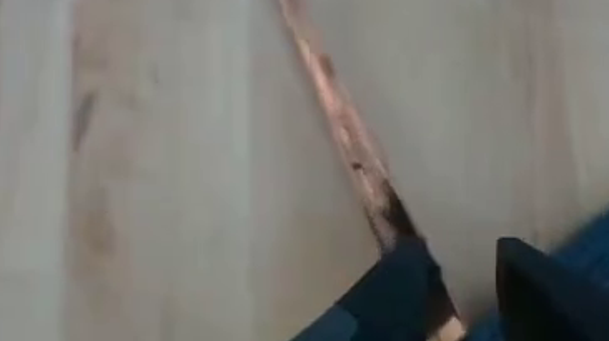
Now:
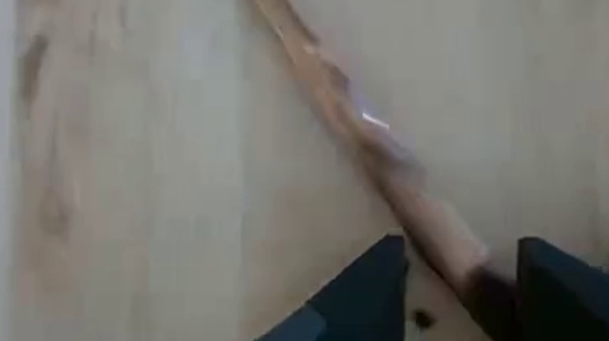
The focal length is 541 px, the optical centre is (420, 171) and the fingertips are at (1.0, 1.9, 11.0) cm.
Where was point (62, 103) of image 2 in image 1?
[107, 144]
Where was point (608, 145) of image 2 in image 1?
[544, 169]
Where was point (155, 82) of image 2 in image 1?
[183, 127]
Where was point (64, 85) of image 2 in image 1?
[109, 130]
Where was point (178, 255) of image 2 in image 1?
[201, 267]
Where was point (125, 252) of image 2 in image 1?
[158, 266]
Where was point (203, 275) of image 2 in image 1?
[221, 283]
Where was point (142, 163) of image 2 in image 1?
[171, 193]
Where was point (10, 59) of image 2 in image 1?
[65, 111]
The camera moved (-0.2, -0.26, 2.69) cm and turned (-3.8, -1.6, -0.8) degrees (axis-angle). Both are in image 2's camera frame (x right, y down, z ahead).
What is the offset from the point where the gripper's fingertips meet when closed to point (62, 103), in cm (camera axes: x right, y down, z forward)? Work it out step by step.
Same point in image 1: (107, 144)
Lens distortion: small
With the camera's turn undone = (107, 144) rotated by (3.8, 1.6, 0.8) degrees = (126, 104)
Shift in x = 126 - 62 = 64 px
Pixels from centre = 126 - 420 = -294 px
Depth = (focal length * move right - pixels from centre * move ahead) / shift = (541 * (-0.2) - (-294) * 2.69) / 64 = (-108.2 - (-790.86)) / 64 = 682.66 / 64 = 10.7 cm
Right of the camera = (x - centre x) * depth / focal length = (62 - 420) * 10.7 / 541 = -7.1 cm
Down from the camera = (y - centre y) * depth / focal length = (103 - 171) * 10.7 / 541 = -1.3 cm
From the fingertips = (right, down, depth) - fingertips = (-7.1, -1.3, 10.7) - (1.0, 1.9, 11.0) = (-8.1, -3.2, -0.3) cm
Would closing now pinch that exact spot? no
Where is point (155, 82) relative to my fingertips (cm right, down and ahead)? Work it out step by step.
Same point in image 1: (183, 127)
Lens distortion: small
With the camera's turn undone = (183, 127) rotated by (3.8, 1.6, 0.8) degrees = (200, 88)
Shift in x = 200 - 155 = 45 px
Pixels from centre = 200 - 420 = -220 px
Depth = (focal length * move right - pixels from centre * move ahead) / shift = (541 * (-0.2) - (-220) * 2.69) / 45 = (-108.2 - (-591.8)) / 45 = 483.6 / 45 = 10.7 cm
Right of the camera = (x - centre x) * depth / focal length = (155 - 420) * 10.7 / 541 = -5.2 cm
Down from the camera = (y - centre y) * depth / focal length = (82 - 171) * 10.7 / 541 = -1.8 cm
From the fingertips = (right, down, depth) - fingertips = (-5.2, -1.8, 10.7) - (1.0, 1.9, 11.0) = (-6.2, -3.7, -0.3) cm
Would closing now pinch that exact spot? no
